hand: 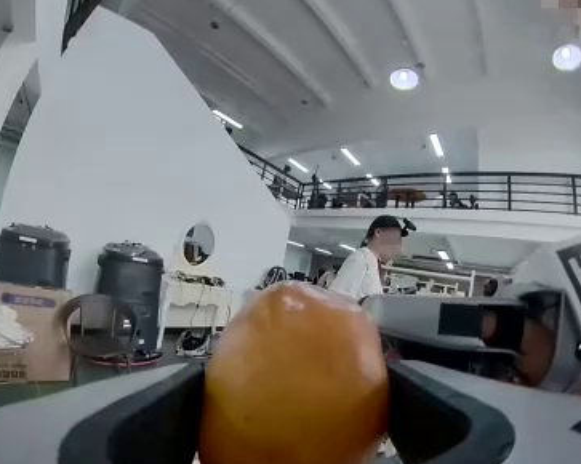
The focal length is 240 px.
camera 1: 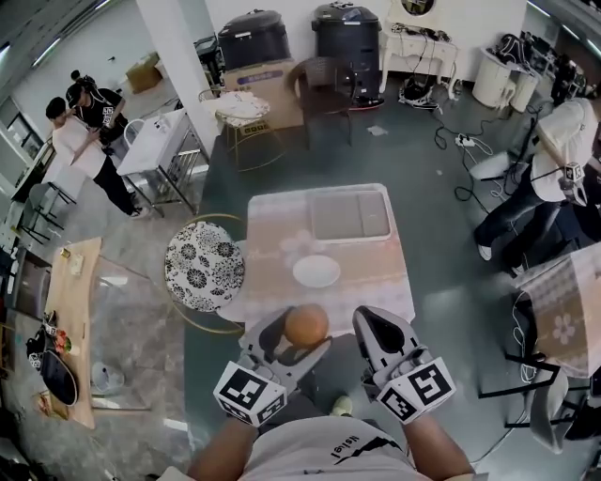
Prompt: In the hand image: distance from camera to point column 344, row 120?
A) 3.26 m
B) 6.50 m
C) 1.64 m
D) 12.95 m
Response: B)

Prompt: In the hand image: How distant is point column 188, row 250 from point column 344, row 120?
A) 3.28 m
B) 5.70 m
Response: B)

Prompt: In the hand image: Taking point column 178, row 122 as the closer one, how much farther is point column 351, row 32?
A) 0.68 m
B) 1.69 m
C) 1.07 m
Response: B)

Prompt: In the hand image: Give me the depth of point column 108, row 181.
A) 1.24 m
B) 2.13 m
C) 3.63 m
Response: B)

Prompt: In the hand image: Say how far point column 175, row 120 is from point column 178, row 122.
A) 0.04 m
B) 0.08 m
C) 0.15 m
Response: A)

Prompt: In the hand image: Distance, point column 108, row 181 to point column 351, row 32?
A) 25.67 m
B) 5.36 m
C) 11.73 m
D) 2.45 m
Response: B)

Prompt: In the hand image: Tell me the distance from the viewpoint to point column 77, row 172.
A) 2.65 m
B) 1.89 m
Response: B)

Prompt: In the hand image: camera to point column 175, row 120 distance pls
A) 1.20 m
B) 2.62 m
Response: B)

